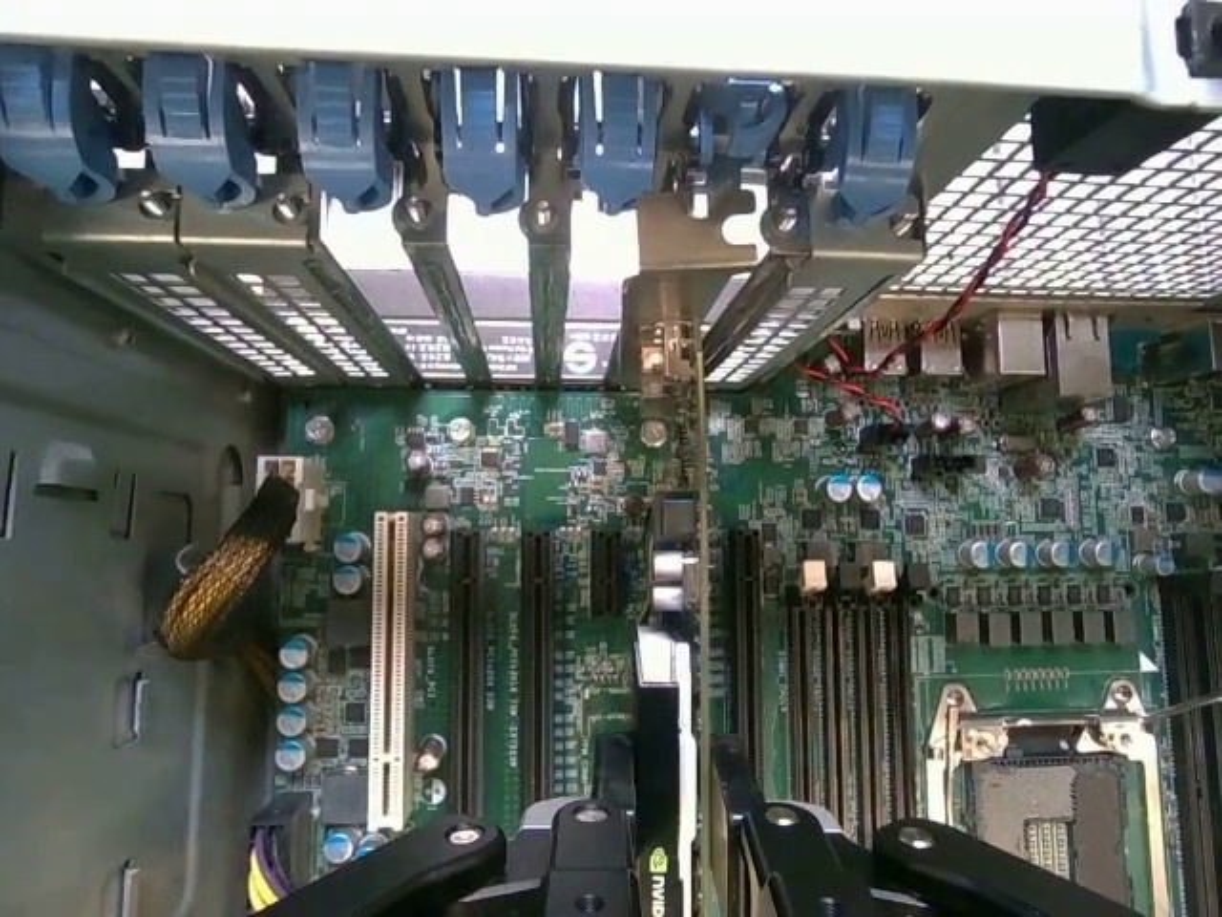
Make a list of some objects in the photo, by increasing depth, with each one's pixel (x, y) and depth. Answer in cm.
1. blue plastic clip: [54, 130]; 10.3 cm
2. blue plastic clip: [199, 136]; 10.5 cm
3. blue plastic clip: [344, 151]; 10.7 cm
4. blue plastic clip: [484, 157]; 10.9 cm
5. blue plastic clip: [617, 151]; 11.0 cm
6. blue plastic clip: [875, 136]; 11.1 cm
7. blue plastic clip: [751, 113]; 11.3 cm
8. red wire: [1035, 197]; 12.5 cm
9. blue capacitor: [340, 845]; 20.6 cm
10. white expansion slot: [394, 549]; 21.4 cm
11. blue capacitor: [350, 547]; 21.7 cm
12. black memory slot: [537, 547]; 22.0 cm
13. black memory slot: [468, 616]; 22.1 cm
14. black memory slot: [606, 547]; 22.2 cm
15. black memory slot: [741, 585]; 22.2 cm
16. black memory slot: [804, 786]; 22.3 cm
17. black memory slot: [896, 640]; 22.9 cm
18. green motherboard: [949, 616]; 23.4 cm

